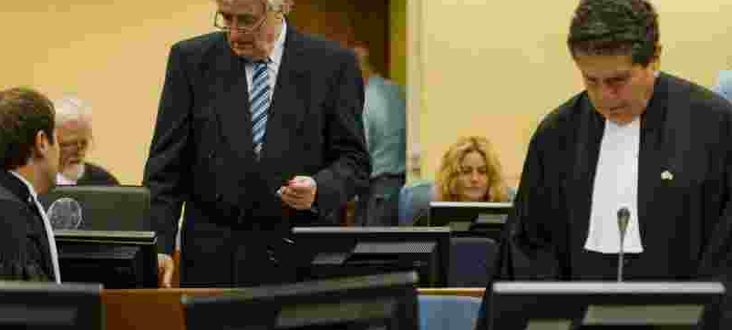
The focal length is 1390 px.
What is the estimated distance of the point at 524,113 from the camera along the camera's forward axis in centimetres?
864

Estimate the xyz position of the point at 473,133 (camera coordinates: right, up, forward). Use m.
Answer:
(0.67, 0.20, 8.69)

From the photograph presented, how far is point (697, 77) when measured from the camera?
854 cm

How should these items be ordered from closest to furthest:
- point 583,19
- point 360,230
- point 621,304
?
point 621,304
point 583,19
point 360,230

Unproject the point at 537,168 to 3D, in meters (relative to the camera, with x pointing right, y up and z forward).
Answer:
(0.41, -0.01, 3.30)

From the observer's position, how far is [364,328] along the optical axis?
2.46 m

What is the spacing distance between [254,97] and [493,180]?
2.32 metres

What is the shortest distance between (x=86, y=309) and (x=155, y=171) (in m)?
1.98

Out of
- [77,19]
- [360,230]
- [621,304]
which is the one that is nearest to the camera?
[621,304]

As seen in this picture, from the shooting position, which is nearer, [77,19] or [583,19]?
[583,19]

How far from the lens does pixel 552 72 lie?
28.3ft

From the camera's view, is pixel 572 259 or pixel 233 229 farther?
pixel 233 229

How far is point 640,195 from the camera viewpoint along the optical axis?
3144mm

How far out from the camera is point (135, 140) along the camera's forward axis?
8698mm

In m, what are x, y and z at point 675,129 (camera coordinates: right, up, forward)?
(0.70, 0.08, 3.15)

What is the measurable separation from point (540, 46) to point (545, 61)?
103mm

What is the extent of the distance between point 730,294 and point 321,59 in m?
1.79

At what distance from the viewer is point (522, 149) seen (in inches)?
341

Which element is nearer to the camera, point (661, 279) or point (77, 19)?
point (661, 279)

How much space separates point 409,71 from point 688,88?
5.53 meters

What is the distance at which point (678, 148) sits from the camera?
123 inches

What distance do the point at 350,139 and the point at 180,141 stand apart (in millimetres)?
535

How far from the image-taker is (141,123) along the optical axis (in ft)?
28.5
